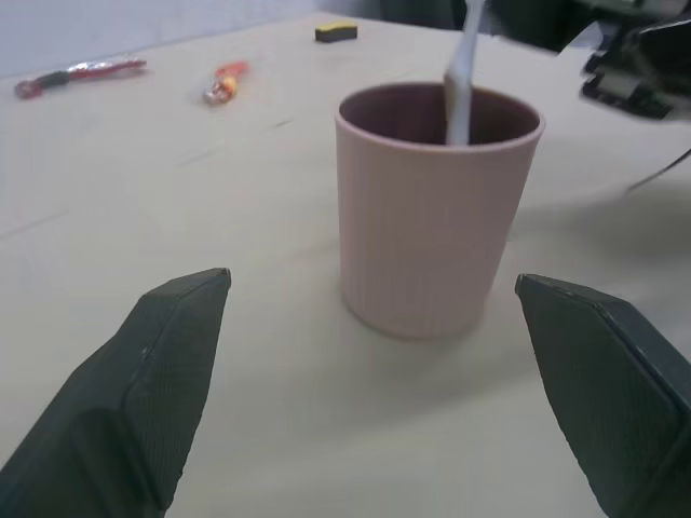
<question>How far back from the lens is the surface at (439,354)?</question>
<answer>About 18.5 cm.</answer>
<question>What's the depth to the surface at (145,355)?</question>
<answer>I'd estimate 6.3 cm.</answer>
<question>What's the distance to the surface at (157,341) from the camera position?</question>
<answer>That's 6.5 cm.</answer>
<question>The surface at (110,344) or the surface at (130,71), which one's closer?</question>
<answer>The surface at (110,344).</answer>
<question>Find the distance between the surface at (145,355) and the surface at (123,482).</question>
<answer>Just about 1.8 cm.</answer>
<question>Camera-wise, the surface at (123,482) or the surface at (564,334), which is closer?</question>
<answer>The surface at (123,482), by the look of it.</answer>
